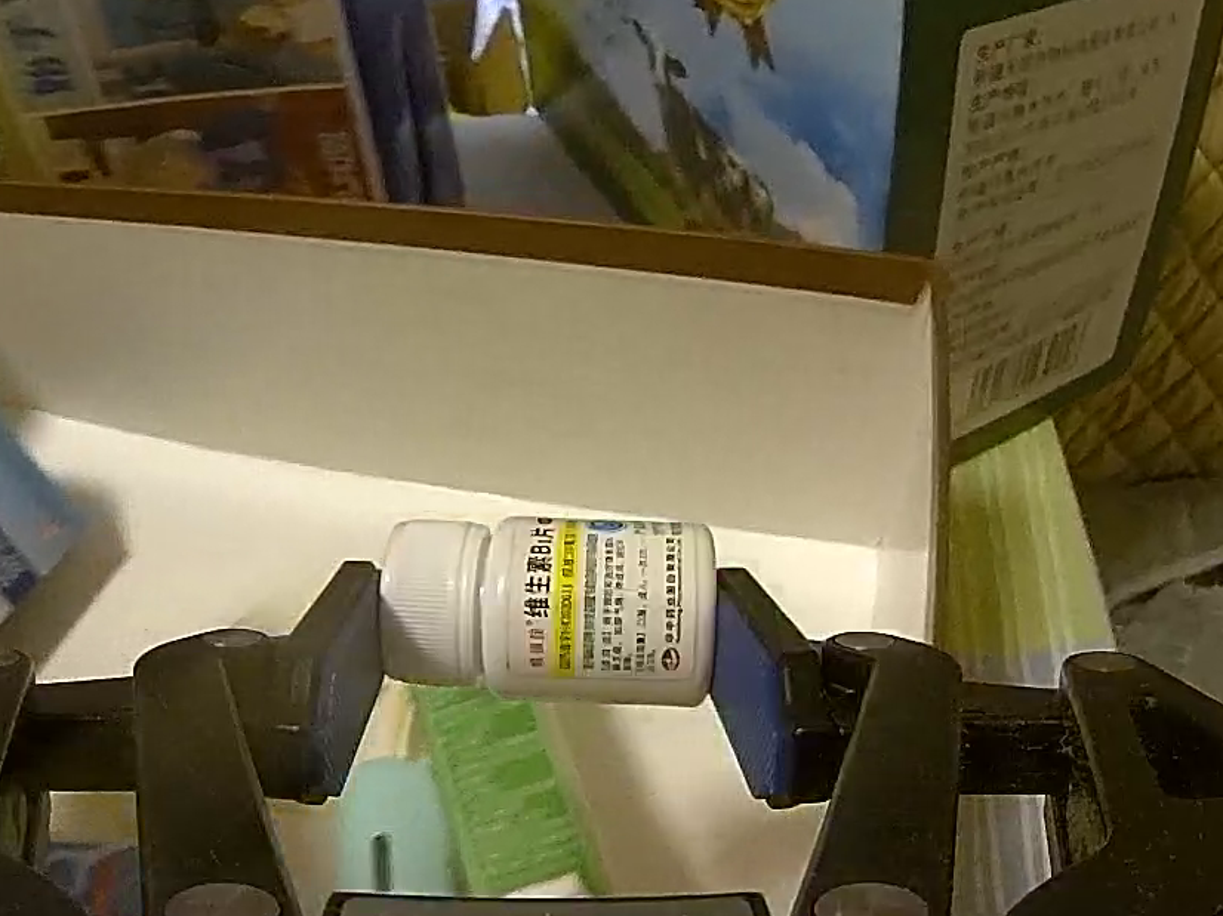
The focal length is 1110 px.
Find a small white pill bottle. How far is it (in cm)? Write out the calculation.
Pixel: (527, 608)
Endpoints: (545, 697), (550, 518)
Apparent span = √((550 − 545)² + (697 − 518)²) = 179 px
Physical span ≈ 2.3 cm
Distance = focal length × physical span / apparent span = 1110 × 2.3 / 179 = 14.3 cm
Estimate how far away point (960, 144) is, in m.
0.25
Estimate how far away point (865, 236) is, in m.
0.27
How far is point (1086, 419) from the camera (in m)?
0.52
